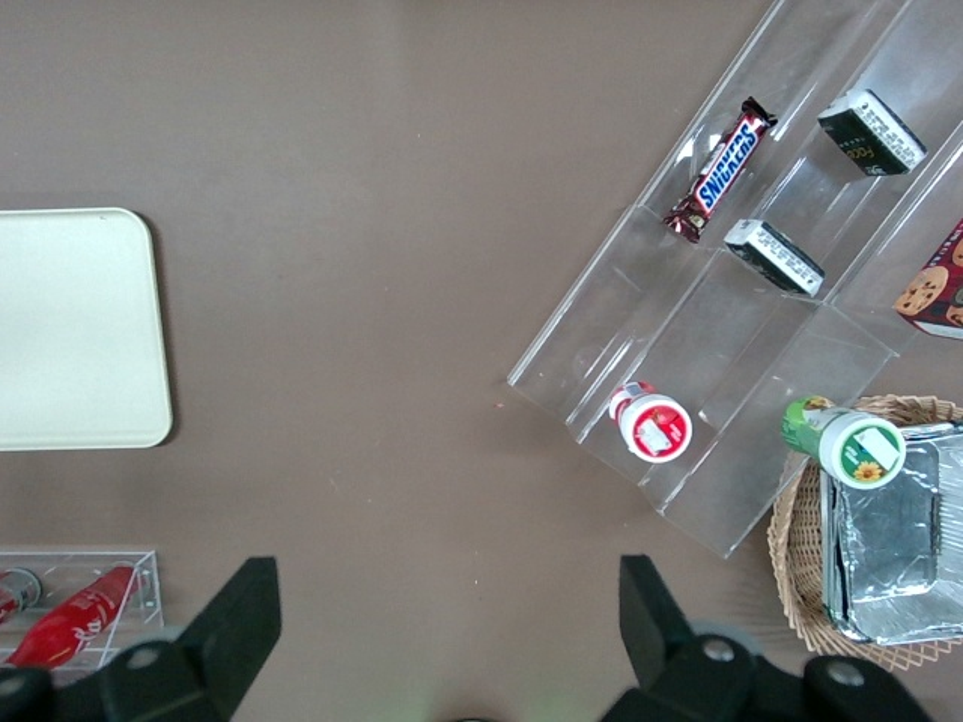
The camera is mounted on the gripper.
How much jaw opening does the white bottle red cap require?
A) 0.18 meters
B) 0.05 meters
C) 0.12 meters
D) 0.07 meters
B) 0.05 meters

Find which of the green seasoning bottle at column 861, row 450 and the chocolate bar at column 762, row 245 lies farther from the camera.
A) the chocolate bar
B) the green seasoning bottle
A) the chocolate bar

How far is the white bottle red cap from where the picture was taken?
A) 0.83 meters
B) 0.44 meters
B) 0.44 meters

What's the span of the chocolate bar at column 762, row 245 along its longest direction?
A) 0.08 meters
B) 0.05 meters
A) 0.08 meters

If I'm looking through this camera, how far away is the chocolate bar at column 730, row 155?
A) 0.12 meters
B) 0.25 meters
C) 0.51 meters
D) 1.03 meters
C) 0.51 meters

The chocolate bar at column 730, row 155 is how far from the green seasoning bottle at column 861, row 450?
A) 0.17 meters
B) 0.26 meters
B) 0.26 meters

